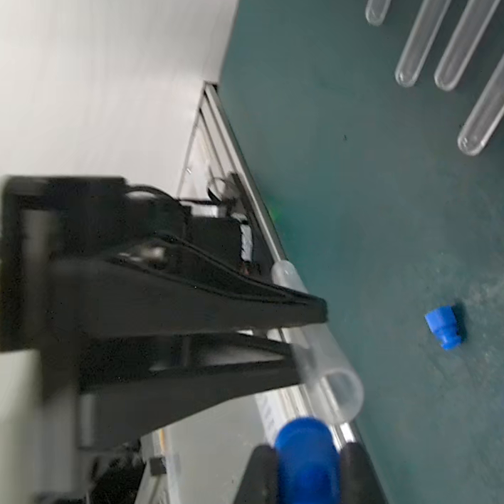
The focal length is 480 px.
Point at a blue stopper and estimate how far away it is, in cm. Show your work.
Position in the image: (309, 488)
Edges: (279, 490), (339, 484)
Size in the image = √((339 - 279)² + (490 - 484)²) = 60 px
Real size ≈ 1.1 cm
Distance from the camera = focal length × real size / size in the image = 480 × 1.1 / 60 = 8.8 cm
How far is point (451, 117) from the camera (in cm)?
29.0
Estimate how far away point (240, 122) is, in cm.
60.1
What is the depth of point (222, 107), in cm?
67.0
